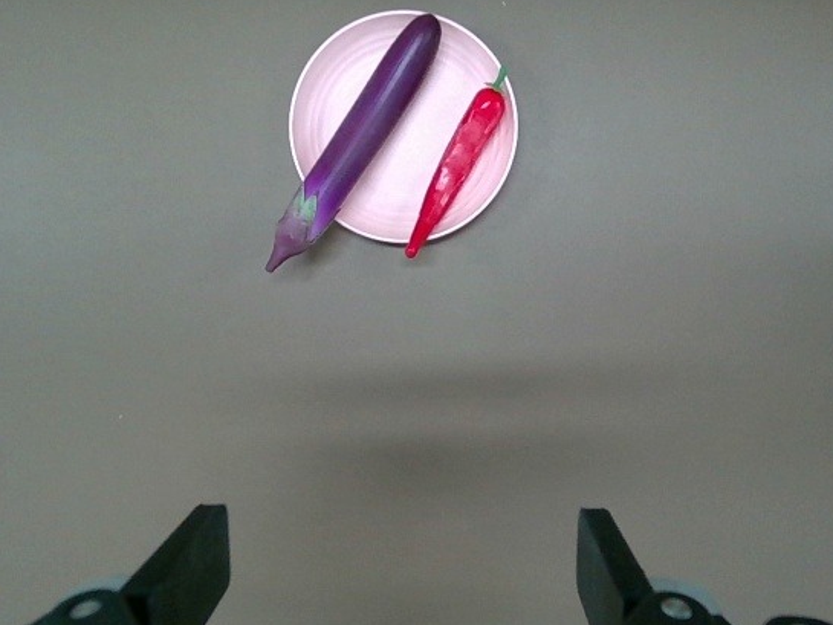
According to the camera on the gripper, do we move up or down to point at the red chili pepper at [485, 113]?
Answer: up
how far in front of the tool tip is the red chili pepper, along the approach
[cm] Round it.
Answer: 36
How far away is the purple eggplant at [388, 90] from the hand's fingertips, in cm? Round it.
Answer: 40
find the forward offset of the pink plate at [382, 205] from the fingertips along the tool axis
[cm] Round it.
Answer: 38
